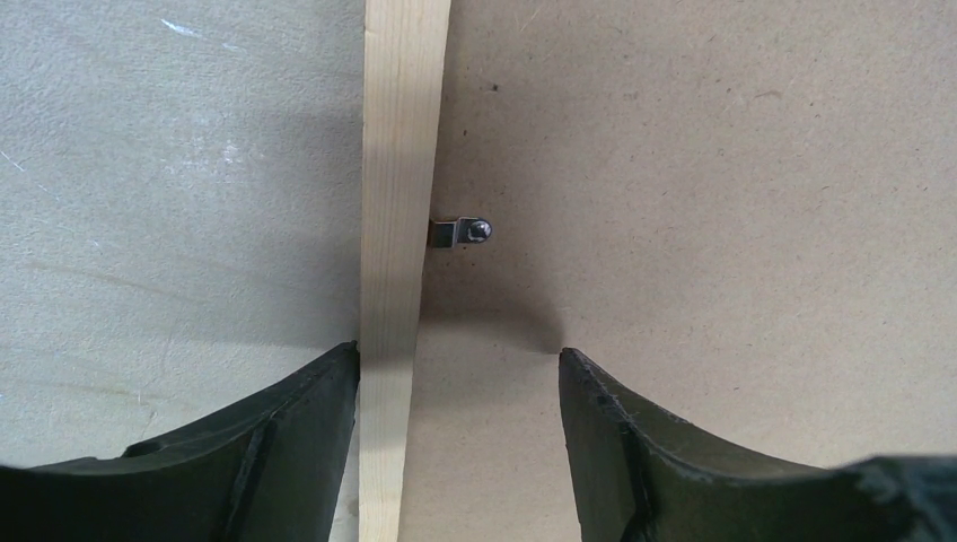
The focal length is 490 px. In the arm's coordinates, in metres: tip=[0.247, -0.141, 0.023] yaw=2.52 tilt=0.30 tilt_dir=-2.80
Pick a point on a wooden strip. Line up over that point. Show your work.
Wooden strip: at (406, 23)
Going straight down, the gripper lands at: (456, 337)
Offset right in the picture ≈ -0.009 m
Offset up in the picture ≈ 0.090 m
Picture right, in the arm's axes = (cos(yaw), sin(yaw)) = (cos(2.52), sin(2.52)) = (-0.813, 0.582)
Picture up, in the arm's axes = (-sin(yaw), cos(yaw)) = (-0.582, -0.813)
Move = offset right · picture right + offset up · picture up = -0.009 · (-0.813, 0.582) + 0.090 · (-0.582, -0.813) = (-0.045, -0.078) m
New position = tip + move = (0.247, -0.141) + (-0.045, -0.078) = (0.202, -0.219) m
Distance to move = √((-0.045)² + (-0.078)²) = 0.090 m
Lined up to begin with (within 0.02 m)? 0.090 ≥ 0.02, so no
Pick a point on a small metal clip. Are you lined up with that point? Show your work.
Small metal clip: at (466, 230)
Going straight down, the gripper lands at: (456, 337)
Offset right in the picture ≈ 0.003 m
Offset up in the picture ≈ 0.038 m
Picture right, in the arm's axes = (cos(yaw), sin(yaw)) = (cos(2.52), sin(2.52)) = (-0.813, 0.582)
Picture up, in the arm's axes = (-sin(yaw), cos(yaw)) = (-0.582, -0.813)
Move = offset right · picture right + offset up · picture up = 0.003 · (-0.813, 0.582) + 0.038 · (-0.582, -0.813) = (-0.025, -0.029) m
New position = tip + move = (0.247, -0.141) + (-0.025, -0.029) = (0.222, -0.170) m
Distance to move = √((-0.025)² + (-0.029)²) = 0.038 m
Lined up (within 0.02 m)? 0.038 ≥ 0.02, so no
